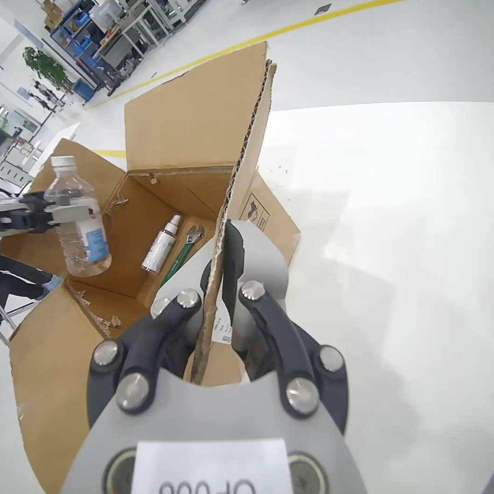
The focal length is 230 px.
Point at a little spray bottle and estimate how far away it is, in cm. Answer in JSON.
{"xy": [162, 249], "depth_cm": 42.4}
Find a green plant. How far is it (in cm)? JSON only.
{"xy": [43, 71], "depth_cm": 484.2}
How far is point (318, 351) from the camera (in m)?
0.069
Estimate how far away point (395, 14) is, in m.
1.220
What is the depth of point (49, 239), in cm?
33.6
